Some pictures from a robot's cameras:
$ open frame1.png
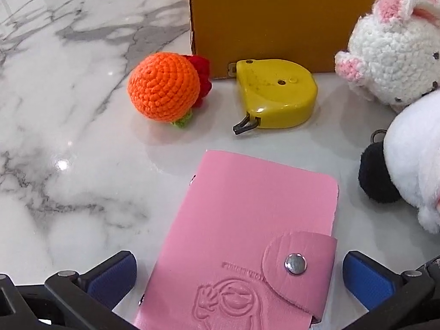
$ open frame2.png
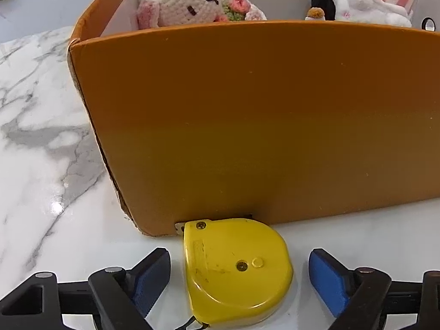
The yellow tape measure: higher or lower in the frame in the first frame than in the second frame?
higher
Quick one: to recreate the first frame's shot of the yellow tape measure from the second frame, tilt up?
no
